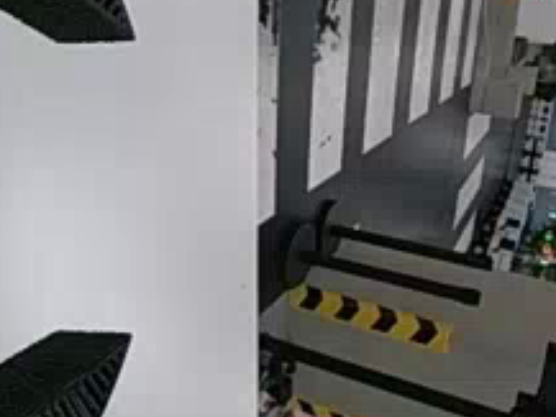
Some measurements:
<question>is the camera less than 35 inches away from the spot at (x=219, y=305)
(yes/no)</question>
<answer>yes</answer>
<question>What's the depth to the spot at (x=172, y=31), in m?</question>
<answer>0.511 meters</answer>
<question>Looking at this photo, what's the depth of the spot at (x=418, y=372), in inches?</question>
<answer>101.6 inches</answer>
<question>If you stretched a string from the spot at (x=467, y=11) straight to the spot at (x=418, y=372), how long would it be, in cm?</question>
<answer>387.6 centimeters</answer>
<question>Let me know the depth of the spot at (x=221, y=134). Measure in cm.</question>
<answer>61.5 centimeters</answer>
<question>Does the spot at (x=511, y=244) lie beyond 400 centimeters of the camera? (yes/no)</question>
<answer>yes</answer>
